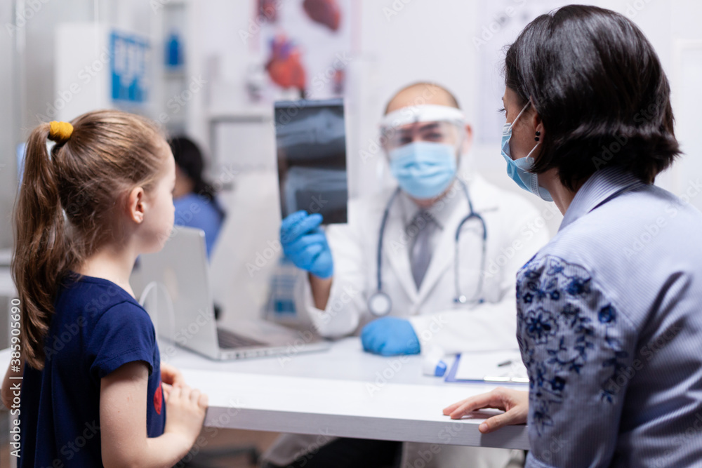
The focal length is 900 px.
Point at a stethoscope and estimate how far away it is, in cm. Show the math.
Location: (385, 299)
Opposite edges: (368, 298), (486, 228)
Span in pixels = √((486 − 368)² + (298 − 228)²) = 137 px
Actual span ≈ 27.3 cm
Depth = focal length × actual span ÷ span in pixels = 900 × 27.3 ÷ 137 = 179.3 cm
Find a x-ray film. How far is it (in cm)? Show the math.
Location: (312, 158)
Opposite edges: (306, 100), (326, 224)
Span in pixels = √((326 − 306)² + (224 − 100)²) = 126 px
Actual span ≈ 22.9 cm
Depth = focal length × actual span ÷ span in pixels = 900 × 22.9 ÷ 126 = 163.6 cm
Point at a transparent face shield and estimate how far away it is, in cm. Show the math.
Location: (422, 126)
Opposite edges: (380, 131), (465, 122)
Span in pixels = √((465 − 380)² + (131 − 122)²) = 85 px
Actual span ≈ 17.0 cm
Depth = focal length × actual span ÷ span in pixels = 900 × 17.0 ÷ 85 = 180.0 cm
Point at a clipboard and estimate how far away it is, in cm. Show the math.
Location: (488, 368)
Opposite edges: (448, 371), (526, 368)
Span in pixels = √((526 − 448)² + (371 − 368)²) = 78 px
Actual span ≈ 12.8 cm
Depth = focal length × actual span ÷ span in pixels = 900 × 12.8 ÷ 78 = 147.7 cm
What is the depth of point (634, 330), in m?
1.061
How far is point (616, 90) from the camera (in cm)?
111.0
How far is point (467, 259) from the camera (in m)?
1.908
